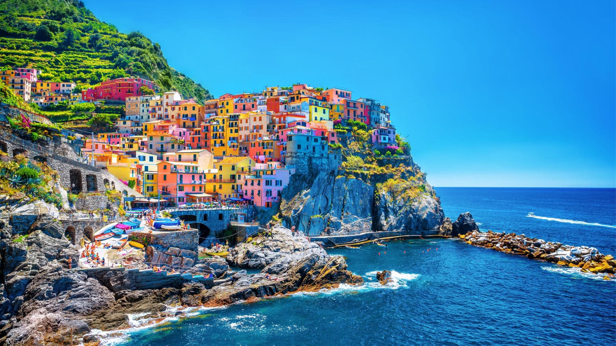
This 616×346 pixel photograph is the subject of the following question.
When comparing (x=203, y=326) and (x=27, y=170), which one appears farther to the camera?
(x=27, y=170)

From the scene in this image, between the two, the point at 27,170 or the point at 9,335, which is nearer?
the point at 9,335

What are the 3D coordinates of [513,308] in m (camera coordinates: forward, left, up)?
(40.59, -20.05, -13.29)

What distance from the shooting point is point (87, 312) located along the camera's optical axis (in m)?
33.1

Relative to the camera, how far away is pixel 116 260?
38.1 meters

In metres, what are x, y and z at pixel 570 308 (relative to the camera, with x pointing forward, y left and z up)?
(40.25, -25.44, -13.17)

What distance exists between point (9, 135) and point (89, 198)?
34.5ft

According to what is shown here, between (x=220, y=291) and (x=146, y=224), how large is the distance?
1491 centimetres

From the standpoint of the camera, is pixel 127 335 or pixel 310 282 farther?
pixel 310 282

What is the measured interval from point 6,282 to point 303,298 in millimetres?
24998

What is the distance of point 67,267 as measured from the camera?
34188 mm

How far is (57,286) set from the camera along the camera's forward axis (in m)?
32.6

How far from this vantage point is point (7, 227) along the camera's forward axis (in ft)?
114

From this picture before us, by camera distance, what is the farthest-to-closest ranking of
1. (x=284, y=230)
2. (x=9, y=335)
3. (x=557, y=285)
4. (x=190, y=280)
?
(x=284, y=230), (x=557, y=285), (x=190, y=280), (x=9, y=335)

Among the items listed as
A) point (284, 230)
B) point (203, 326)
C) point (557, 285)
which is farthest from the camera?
point (284, 230)

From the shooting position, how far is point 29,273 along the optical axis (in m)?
32.8

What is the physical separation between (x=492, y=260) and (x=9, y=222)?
58914mm

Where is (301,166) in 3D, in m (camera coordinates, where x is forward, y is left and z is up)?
(75.81, 1.23, 1.16)

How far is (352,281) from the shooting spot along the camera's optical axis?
153ft

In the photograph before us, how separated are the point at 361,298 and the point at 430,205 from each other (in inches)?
1667

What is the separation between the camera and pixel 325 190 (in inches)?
2904

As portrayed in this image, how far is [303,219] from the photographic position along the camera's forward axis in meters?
68.7

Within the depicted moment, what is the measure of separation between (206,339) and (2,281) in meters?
16.8
